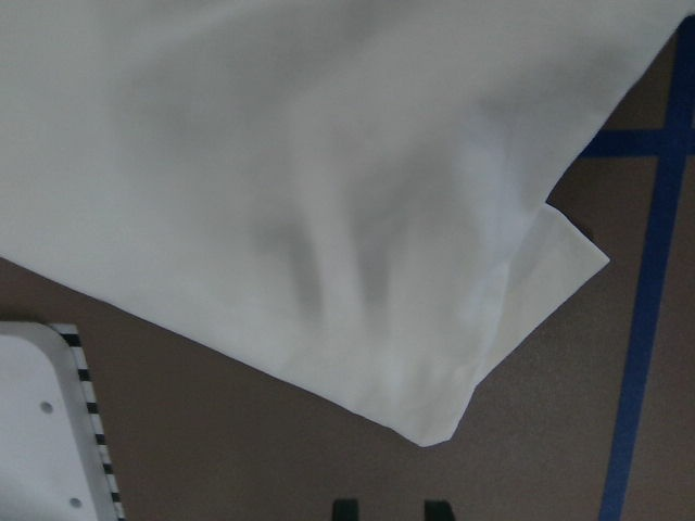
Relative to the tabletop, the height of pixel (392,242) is 0.0 cm.
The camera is 19.8 cm above the tabletop.
